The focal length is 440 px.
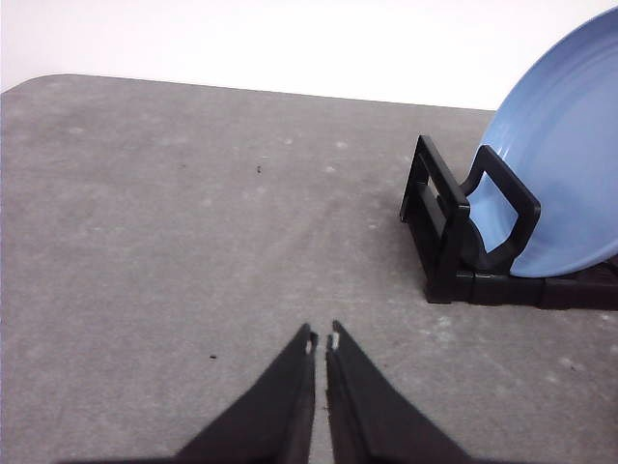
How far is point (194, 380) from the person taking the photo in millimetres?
239

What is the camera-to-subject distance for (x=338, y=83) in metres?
0.692

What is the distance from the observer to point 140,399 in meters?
0.226

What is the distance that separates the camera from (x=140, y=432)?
0.212 metres

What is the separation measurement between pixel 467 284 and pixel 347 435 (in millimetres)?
246

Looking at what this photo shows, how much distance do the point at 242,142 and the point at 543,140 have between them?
0.317 meters

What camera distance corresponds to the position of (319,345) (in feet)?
0.368

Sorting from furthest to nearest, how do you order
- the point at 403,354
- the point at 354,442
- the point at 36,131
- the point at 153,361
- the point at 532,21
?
1. the point at 532,21
2. the point at 36,131
3. the point at 403,354
4. the point at 153,361
5. the point at 354,442

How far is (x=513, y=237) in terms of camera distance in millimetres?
302

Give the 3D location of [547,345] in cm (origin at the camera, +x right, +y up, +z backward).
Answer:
(14.7, -7.4, -28.7)

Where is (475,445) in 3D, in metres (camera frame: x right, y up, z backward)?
(0.078, -0.108, -0.224)

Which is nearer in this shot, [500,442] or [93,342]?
[500,442]

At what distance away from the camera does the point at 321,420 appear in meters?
0.227

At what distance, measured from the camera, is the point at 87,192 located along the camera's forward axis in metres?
0.391

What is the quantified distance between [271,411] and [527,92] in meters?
0.387

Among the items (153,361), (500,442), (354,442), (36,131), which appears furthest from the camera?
(36,131)

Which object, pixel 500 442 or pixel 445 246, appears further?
pixel 445 246

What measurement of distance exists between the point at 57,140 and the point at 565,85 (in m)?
0.495

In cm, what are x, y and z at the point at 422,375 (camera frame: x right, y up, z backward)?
(5.9, -8.4, -25.7)

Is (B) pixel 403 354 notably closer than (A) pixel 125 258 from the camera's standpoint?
Yes

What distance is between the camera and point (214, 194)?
410 millimetres

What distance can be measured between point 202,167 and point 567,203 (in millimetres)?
332

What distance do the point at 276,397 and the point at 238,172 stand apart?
0.387m
